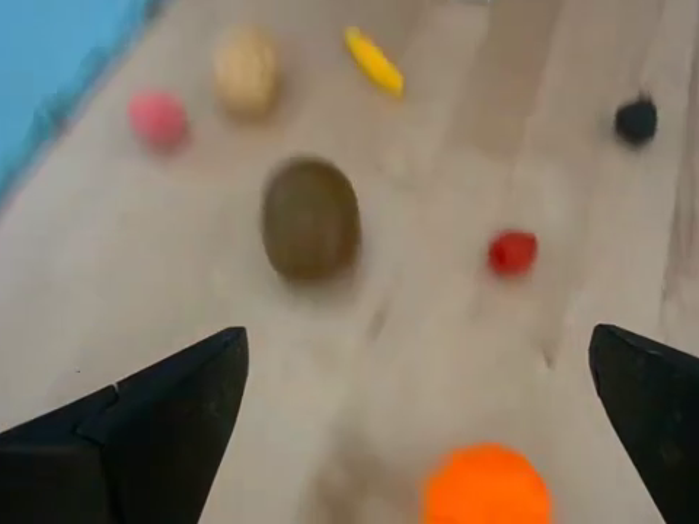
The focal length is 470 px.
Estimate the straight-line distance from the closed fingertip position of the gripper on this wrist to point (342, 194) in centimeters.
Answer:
13.5

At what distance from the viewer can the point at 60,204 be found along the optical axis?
28.3 centimetres

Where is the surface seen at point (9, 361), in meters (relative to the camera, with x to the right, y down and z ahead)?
(-0.173, 0.051, 0.242)

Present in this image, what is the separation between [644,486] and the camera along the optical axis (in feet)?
0.25

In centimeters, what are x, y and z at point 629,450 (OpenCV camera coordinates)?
(4.9, 3.3, 8.1)

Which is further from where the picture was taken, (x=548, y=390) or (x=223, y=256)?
(x=223, y=256)

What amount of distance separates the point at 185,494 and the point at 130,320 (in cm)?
19.2

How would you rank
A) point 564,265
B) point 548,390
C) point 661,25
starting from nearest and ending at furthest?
point 548,390 < point 564,265 < point 661,25

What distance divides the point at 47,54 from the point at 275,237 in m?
0.24

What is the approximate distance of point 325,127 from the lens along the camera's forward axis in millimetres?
302

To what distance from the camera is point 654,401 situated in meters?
0.07

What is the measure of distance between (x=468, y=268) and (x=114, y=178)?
217 mm

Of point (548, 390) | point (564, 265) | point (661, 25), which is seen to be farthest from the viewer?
point (661, 25)

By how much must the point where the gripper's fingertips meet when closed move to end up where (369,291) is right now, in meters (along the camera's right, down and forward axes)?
(-0.003, -0.004, 0.144)

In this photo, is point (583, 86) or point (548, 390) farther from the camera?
point (583, 86)

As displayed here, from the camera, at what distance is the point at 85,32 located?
1.124ft

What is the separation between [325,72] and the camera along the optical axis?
12.72 inches

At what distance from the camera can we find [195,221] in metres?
0.28

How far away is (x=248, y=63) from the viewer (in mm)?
283

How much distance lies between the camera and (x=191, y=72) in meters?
0.33

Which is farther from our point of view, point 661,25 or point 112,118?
point 661,25

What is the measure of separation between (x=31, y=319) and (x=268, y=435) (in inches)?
5.61

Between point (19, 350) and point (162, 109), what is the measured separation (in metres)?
0.15

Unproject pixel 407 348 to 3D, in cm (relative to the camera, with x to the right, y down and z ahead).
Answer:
(2.9, 4.4, 23.9)

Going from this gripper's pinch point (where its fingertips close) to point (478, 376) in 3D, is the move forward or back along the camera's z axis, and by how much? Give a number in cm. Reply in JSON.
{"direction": "forward", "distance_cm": 12.3}

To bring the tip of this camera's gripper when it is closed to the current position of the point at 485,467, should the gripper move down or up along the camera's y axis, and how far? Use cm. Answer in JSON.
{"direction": "down", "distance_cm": 6.1}

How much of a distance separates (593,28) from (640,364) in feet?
1.11
